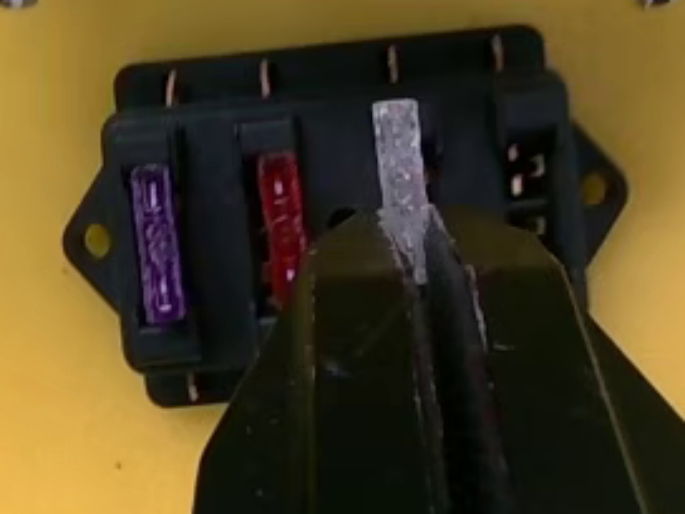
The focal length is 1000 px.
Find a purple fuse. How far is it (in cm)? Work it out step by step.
Position in the image: (152, 177)
Endpoints: (149, 164), (167, 324)
Apparent size = sqrt((167 - 149)^2 + (324 - 164)^2) = 161 px
Physical size: about 2.2 cm
Distance = focal length * physical size / apparent size = 1000 * 2.2 / 161 = 13.7 cm
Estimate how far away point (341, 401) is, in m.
0.066
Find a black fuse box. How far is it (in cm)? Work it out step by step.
Position in the image: (235, 152)
Endpoints: (71, 262), (571, 122)
Apparent size = sqrt((571 - 71)^2 + (262 - 122)^2) = 519 px
Physical size: about 7.6 cm
Distance = focal length * physical size / apparent size = 1000 * 7.6 / 519 = 14.6 cm
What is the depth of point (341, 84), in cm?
14.6
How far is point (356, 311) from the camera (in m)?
0.074
